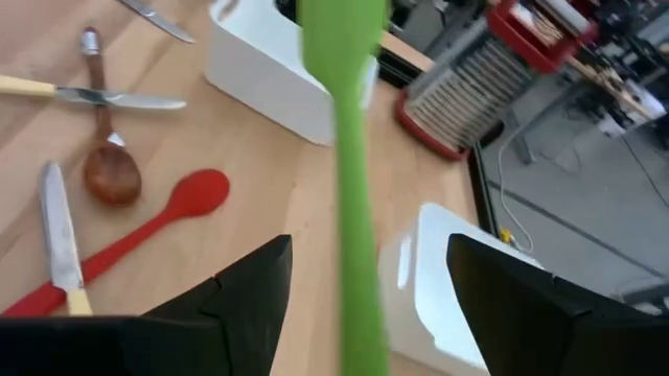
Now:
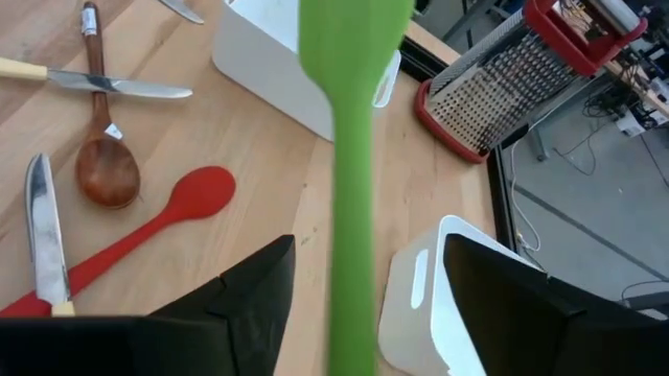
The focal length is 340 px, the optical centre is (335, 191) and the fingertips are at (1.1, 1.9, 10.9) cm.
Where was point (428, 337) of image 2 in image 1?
[412, 310]
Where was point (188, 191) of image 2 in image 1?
[186, 192]
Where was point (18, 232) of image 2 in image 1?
[34, 230]
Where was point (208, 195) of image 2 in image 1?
[204, 195]
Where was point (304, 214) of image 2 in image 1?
[295, 211]
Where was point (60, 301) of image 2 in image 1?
[74, 289]
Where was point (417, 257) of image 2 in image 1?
[402, 243]
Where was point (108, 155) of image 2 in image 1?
[111, 161]
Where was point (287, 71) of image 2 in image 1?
[277, 80]
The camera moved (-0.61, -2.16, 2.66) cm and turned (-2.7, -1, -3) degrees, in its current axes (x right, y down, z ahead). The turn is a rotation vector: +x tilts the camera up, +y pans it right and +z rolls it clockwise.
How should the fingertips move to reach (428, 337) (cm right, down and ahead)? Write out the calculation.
In image 1: (412, 310)
Lens distortion: small
Corrected for the turn = (412, 310) rotated by (2.7, 1, 3) degrees = (411, 297)
Parallax in y = 297 - 337 = -40 px
Pixels from centre = 297 - 191 = 106 px
Depth = (focal length * move down - pixels from centre * move ahead) / parallax = (340 * (-2.16) - 106 * 2.66) / (-40) = (-734.4 - 281.96) / (-40) = -1016.36 / (-40) = 25.4 cm
Right of the camera: about 7.0 cm
Down from the camera: about 11.1 cm
Offset = (right, down, depth) - fingertips = (7.0, 11.1, 25.4) - (1.1, 1.9, 10.9) = (5.9, 9.2, 14.5) cm
Between the fingers? no
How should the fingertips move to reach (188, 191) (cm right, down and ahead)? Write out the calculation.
In image 1: (186, 192)
Lens distortion: small
Corrected for the turn = (186, 192) rotated by (2.7, 1, 3) degrees = (193, 168)
Parallax in y = 168 - 191 = -23 px
Pixels from centre = 168 - 191 = -23 px
Depth = (focal length * move down - pixels from centre * move ahead) / parallax = (340 * (-2.16) - (-23) * 2.66) / (-23) = (-734.4 - (-61.18)) / (-23) = -673.22 / (-23) = 29.3 cm
Right of the camera = (x - centre x) * depth / focal length = (188 - 335) * 29.3 / 340 = -12.7 cm
Down from the camera = (y - centre y) * depth / focal length = (191 - 191) * 29.3 / 340 = 0.0 cm
Offset = (right, down, depth) - fingertips = (-12.7, 0.0, 29.3) - (1.1, 1.9, 10.9) = (-13.8, -1.9, 18.4) cm
Between the fingers? no
